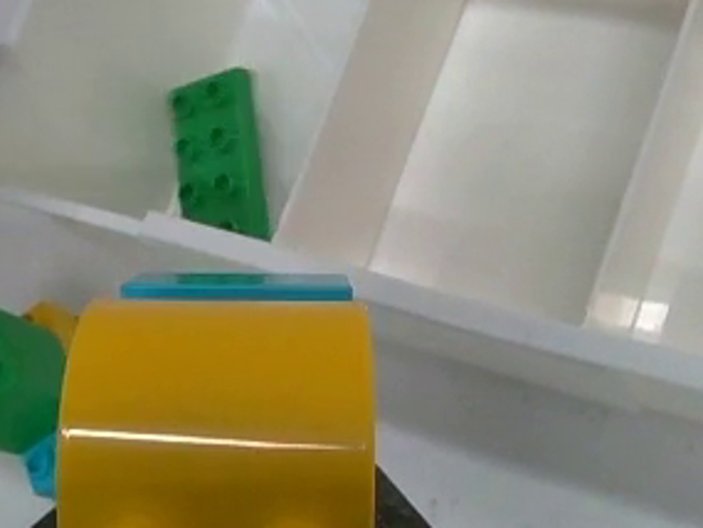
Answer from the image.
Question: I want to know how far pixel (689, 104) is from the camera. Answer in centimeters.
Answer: 27 centimeters.

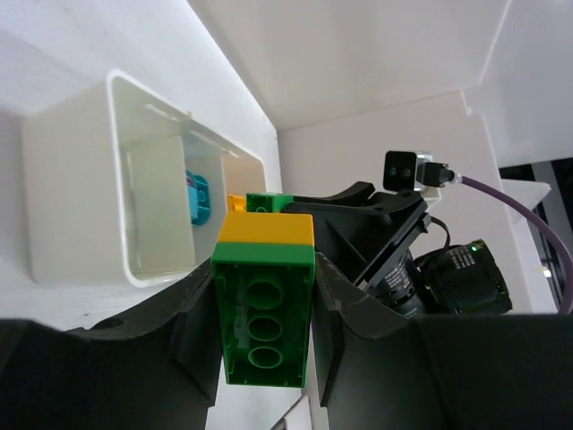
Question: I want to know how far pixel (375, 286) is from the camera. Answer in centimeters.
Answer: 29 centimeters.

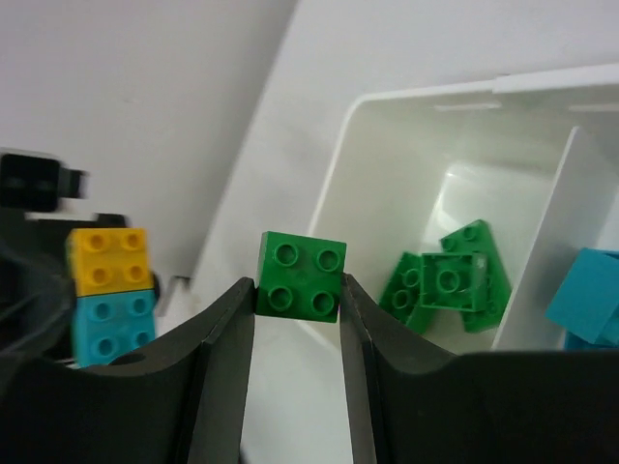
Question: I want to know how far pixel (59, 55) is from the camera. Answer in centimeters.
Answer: 51 centimeters.

